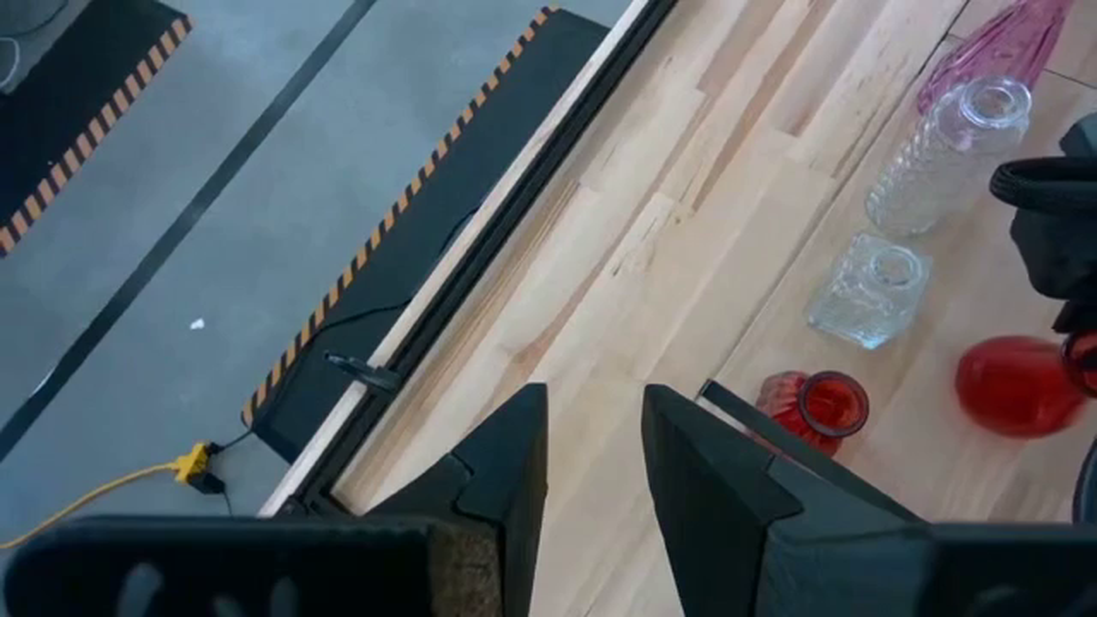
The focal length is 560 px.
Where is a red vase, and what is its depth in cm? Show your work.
Position in the image: (1025, 379)
Edges: (1024, 335), (1028, 438)
Span in pixels = √((1028 − 1024)² + (438 − 335)²) = 103 px
Real span ≈ 6.8 cm
Depth = focal length × real span ÷ span in pixels = 560 × 6.8 ÷ 103 = 37.0 cm
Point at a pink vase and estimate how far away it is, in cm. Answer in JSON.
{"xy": [1007, 48], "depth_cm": 38.5}
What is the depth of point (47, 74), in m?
2.01
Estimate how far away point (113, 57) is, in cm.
198.1
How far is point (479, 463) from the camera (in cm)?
7.1
